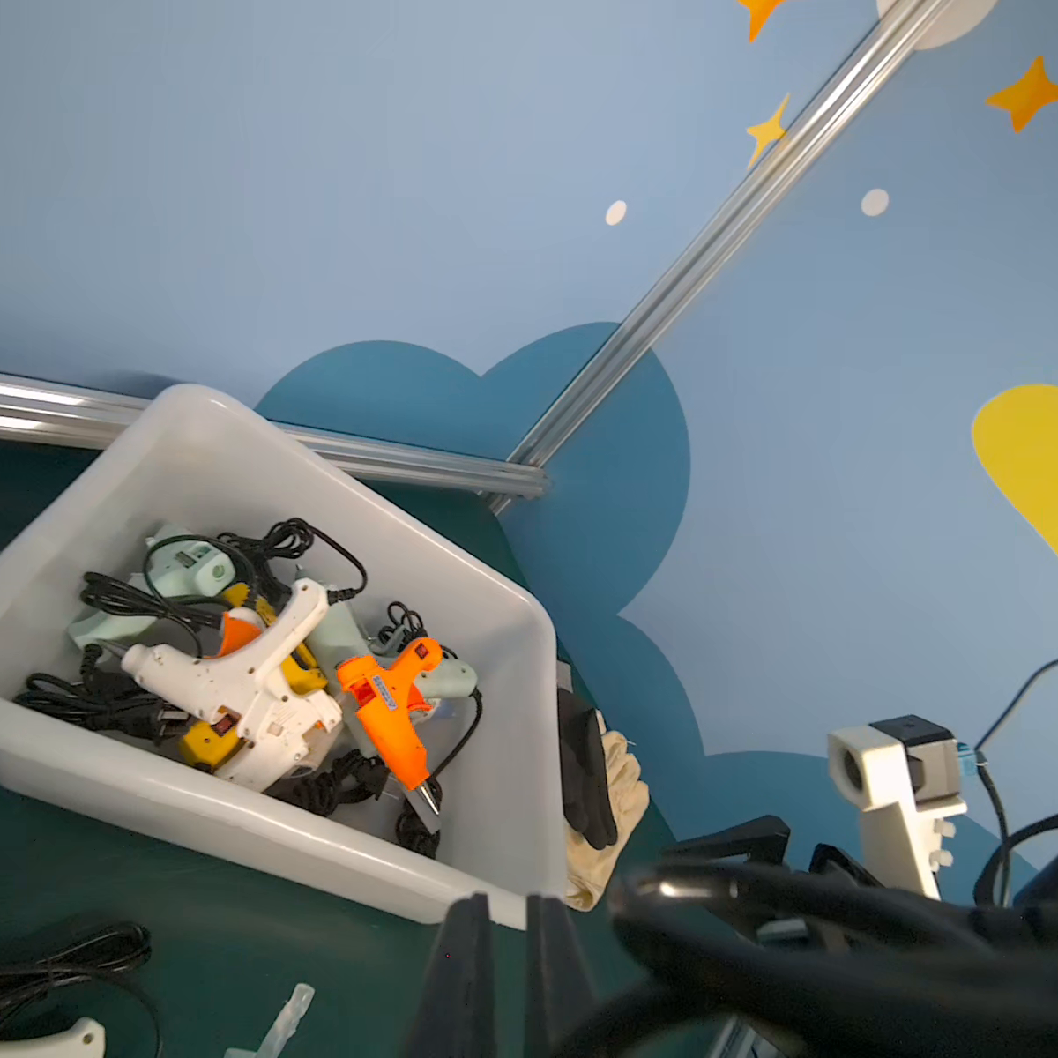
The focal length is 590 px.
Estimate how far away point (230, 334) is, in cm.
50.3
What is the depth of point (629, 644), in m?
0.836
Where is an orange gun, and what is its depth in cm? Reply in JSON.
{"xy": [385, 692], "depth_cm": 44.0}
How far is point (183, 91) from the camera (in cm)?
35.6
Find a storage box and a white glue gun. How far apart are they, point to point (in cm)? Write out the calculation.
Storage box: pixel (203, 468), depth ≈ 48.0 cm
White glue gun: pixel (232, 685), depth ≈ 38.5 cm
Difference in the image plane ≈ 16.3 cm
Depth difference = 48.0 − 38.5 = 9.5 cm
Distance = √(difference in the image plane² + depth difference²) = √(16.3² + 9.5²) = 18.9 cm
